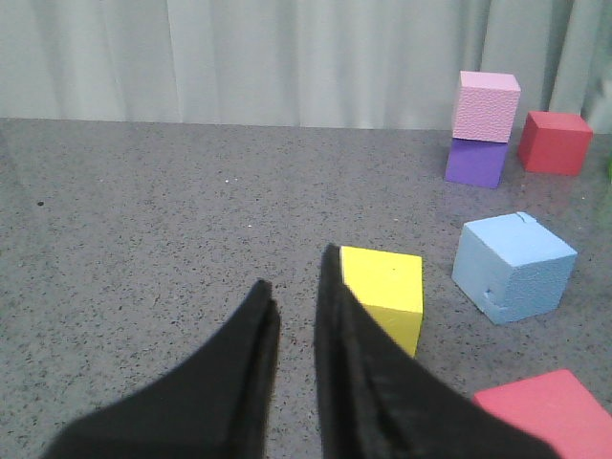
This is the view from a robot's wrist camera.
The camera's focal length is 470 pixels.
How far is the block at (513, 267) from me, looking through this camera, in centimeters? 34.0 centimeters
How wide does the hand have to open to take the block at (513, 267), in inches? 3.7 inches
